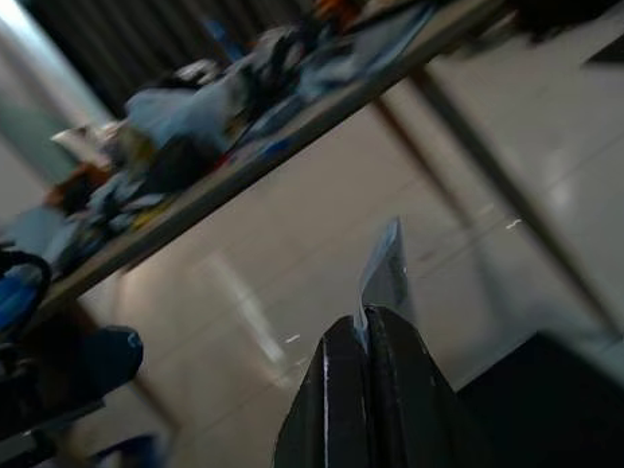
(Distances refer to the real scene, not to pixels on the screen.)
The Euclidean distance from the spot at pixel column 234, row 97 to the spot at pixel column 406, row 424 measures 36.3in.
Of the spot at pixel column 163, row 155 and the spot at pixel column 394, row 397, the one sitting further away is the spot at pixel column 163, row 155.
The spot at pixel column 269, row 94 appears at a camera distance of 38.0in.
Between the spot at pixel column 234, row 97 and the spot at pixel column 346, row 431, the one that lies farther from the camera is the spot at pixel column 234, row 97.
